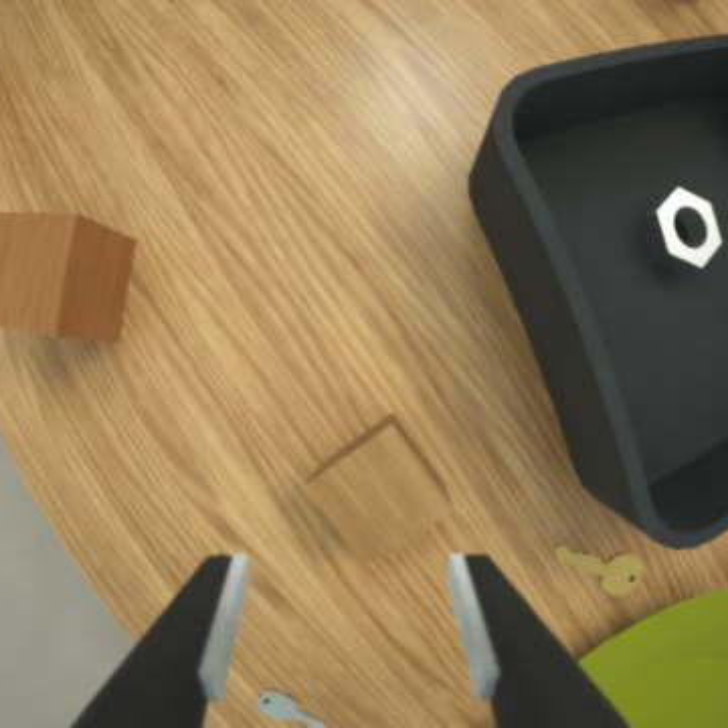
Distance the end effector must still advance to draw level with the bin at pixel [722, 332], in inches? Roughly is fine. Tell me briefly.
4 in ahead.
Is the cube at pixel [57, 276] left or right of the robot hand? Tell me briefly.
From what I can see, left.
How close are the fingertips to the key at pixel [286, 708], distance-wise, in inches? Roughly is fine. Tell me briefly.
It measures 8 in.
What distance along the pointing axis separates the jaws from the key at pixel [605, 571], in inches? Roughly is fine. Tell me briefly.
Looks like 3 in.
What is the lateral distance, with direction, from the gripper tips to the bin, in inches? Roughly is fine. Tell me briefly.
Close to 7 in right.
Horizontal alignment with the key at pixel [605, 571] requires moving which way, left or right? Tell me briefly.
right
